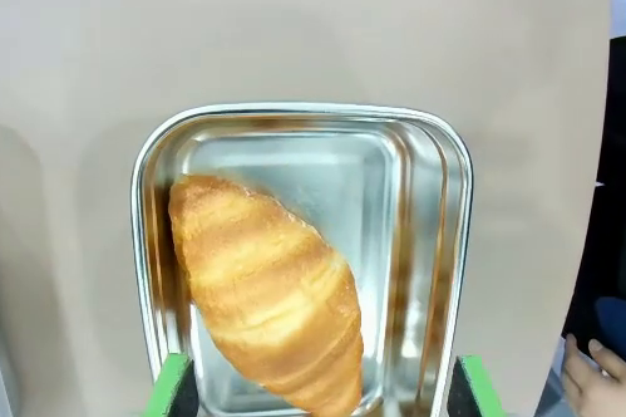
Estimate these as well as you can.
[request] Determine whether the bread at x=269, y=294 is wider than 4.8 inches. Write 1 for yes and 0 for no.
[reply] 0
[request] what is distance of the steel container at x=433, y=153 to the camera
(in inches)
[reply] About 7.2 inches
